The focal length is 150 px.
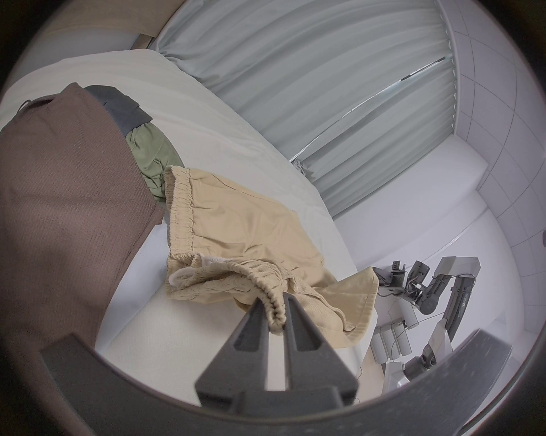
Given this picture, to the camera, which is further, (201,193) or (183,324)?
(201,193)

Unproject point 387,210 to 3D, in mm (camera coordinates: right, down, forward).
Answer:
(1637, -114, 1786)

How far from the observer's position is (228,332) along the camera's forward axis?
15.5 centimetres

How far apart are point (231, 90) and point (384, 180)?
83.13 inches

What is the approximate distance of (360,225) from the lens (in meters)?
1.976

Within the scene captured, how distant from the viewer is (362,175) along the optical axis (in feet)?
5.361

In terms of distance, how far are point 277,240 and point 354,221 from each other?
2078 millimetres

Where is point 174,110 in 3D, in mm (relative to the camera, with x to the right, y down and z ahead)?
(-274, -301, 302)

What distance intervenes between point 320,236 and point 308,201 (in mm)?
303

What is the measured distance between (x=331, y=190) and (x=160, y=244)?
190.9 centimetres

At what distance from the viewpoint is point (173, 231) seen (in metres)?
0.151

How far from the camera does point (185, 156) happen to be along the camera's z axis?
0.869 feet

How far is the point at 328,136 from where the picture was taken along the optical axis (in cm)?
120.0

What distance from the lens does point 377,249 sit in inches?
72.96

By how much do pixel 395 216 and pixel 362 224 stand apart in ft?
1.689

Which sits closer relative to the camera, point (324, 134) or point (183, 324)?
point (183, 324)

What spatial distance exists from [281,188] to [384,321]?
267.7cm

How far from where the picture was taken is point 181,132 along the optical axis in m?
0.290

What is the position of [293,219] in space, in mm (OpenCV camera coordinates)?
(70, 5, 515)

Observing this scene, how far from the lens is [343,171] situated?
1574 mm

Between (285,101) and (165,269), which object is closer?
(165,269)

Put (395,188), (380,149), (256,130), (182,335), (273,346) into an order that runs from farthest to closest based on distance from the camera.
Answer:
1. (395,188)
2. (380,149)
3. (256,130)
4. (273,346)
5. (182,335)

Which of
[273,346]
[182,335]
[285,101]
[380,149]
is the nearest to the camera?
[182,335]
